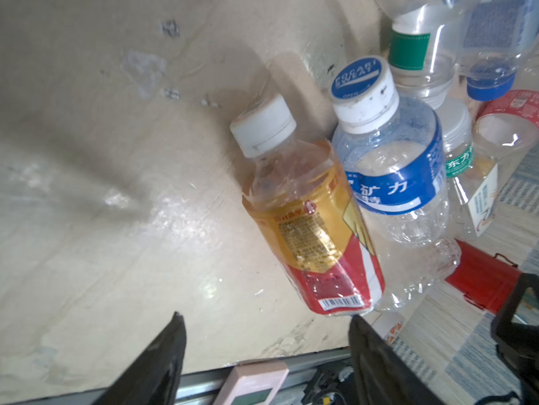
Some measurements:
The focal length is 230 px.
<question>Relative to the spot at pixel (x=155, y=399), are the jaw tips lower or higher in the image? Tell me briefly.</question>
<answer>In the image, the jaw tips appear higher than the spot at pixel (x=155, y=399).</answer>
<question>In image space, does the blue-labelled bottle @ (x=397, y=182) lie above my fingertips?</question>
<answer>Yes.</answer>
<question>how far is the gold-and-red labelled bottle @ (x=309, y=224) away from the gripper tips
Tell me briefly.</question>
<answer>Around 0.046 metres to the gold-and-red labelled bottle @ (x=309, y=224).</answer>
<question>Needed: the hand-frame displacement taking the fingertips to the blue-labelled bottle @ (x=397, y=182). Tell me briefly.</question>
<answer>0.075 metres to the right, 0.037 metres up and 0.055 metres forward in the gripper frame.</answer>
